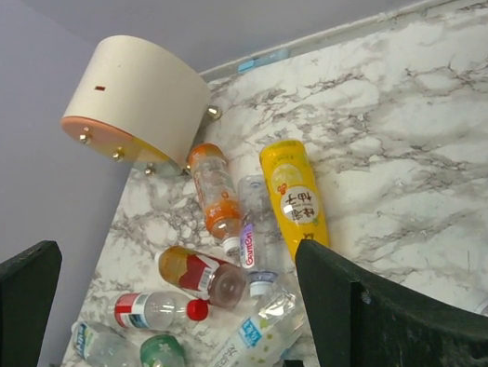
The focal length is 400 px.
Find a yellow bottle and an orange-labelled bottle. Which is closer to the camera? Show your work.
Yellow bottle: at (288, 173), depth ~ 54.0 cm
Orange-labelled bottle: at (209, 165), depth ~ 68.5 cm
Compare the depths: 54.0 < 68.5
Answer: yellow bottle
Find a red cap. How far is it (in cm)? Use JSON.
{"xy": [198, 305], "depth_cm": 60.1}
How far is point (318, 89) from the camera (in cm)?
64.6
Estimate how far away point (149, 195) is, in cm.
90.3
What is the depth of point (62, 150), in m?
0.944
